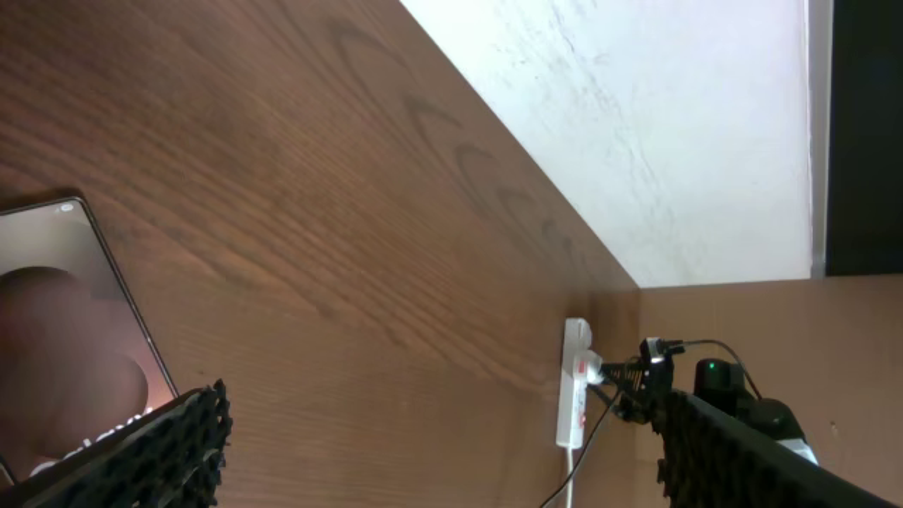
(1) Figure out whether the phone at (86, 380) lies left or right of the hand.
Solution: left
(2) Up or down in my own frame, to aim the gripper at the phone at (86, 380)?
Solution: down
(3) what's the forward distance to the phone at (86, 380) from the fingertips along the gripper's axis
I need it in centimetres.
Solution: 12.1
